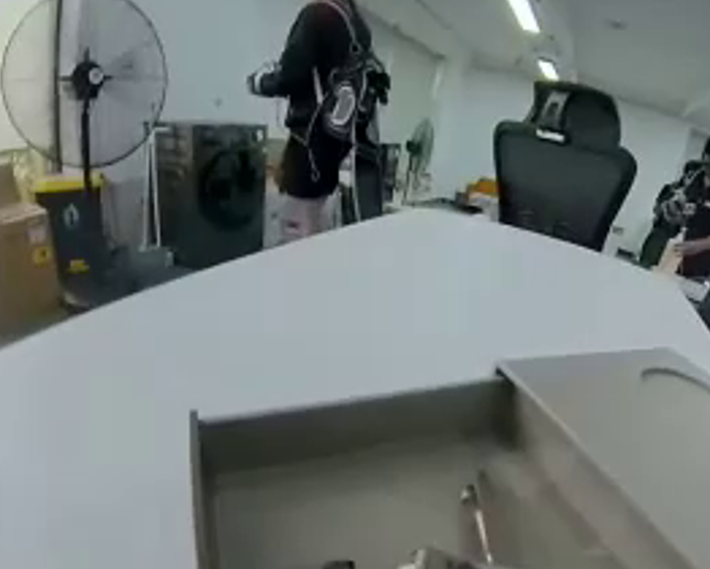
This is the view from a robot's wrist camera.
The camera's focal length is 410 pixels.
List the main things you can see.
White table, grey tray, metallic items, office chair, fan, bin, people
Is the point at x=475, y=188 farther from the camera than the point at x=294, y=163? Return a boolean.
true
Along the viewing direction, how far away is the point at x=128, y=543? Use a full sentence.
The camera's distance to the point at x=128, y=543 comes out to 0.15m.
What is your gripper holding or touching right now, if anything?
I can't see my gripper clearly in this view, so I can't tell whether it's holding or touching anything.
Tell me how far into the scene the standing fan at pixel x=82, y=77 sits, measured from the camera. Use a full sentence.
Looking through the camera, the standing fan at pixel x=82, y=77 is about 1.62m away.
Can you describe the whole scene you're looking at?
A grey open-topped tray with a few metallic items in it sits on a large white tabletop. Beyond the table is a bright room with a black office chair, a large fan, a dark front-loading machine and a bin with a yellow rim. A person in dark clothing wearing a harness with equipment stands in the background, and another person is partly visible at the right edge.
How much distance separates the camera from the point at x=499, y=161? Use a full sentence.
The point at x=499, y=161 has a depth from the camera of 1.35m.
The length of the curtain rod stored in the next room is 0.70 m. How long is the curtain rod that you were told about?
0.70 m
